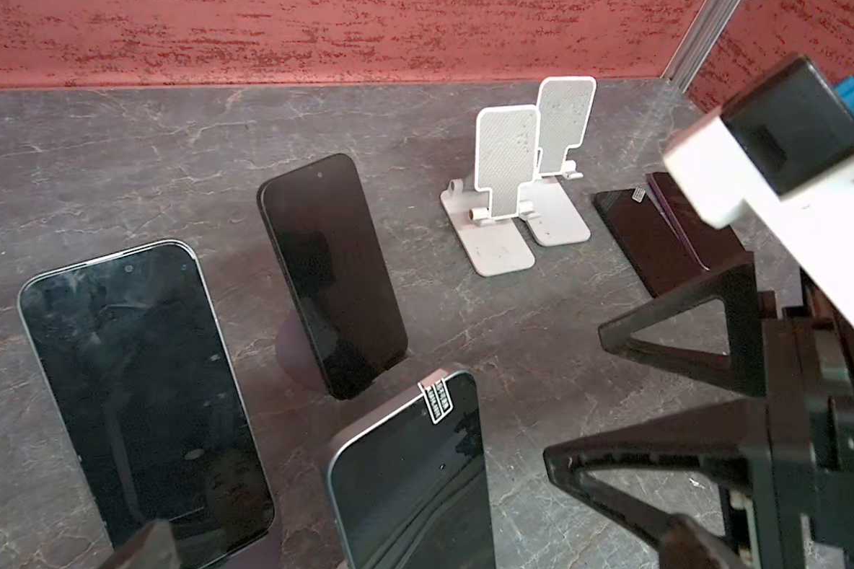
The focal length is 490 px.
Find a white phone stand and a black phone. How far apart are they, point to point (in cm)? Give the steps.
White phone stand: pixel (502, 177), depth ≈ 45.0 cm
Black phone: pixel (405, 460), depth ≈ 19.2 cm
Offset across the image ≈ 16.9 cm
Depth offset = 45.0 - 19.2 = 25.8 cm
Straight-line distance = sqrt(offset across the image^2 + depth offset^2) = sqrt(16.9^2 + 25.8^2) = 30.8 cm
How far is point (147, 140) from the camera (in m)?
0.497
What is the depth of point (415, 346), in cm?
40.7
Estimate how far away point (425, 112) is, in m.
0.616
